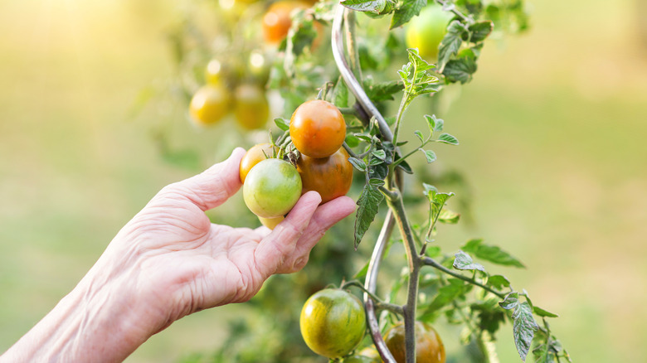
Edge to edge, the red-orange tomato at (318, 128) spans 4.0 cm.
The unripe tomato at (333, 322) is roughly 5.0 cm across.
The distance from the camera to the unripe tomato at (333, 322) is 51.7 cm.
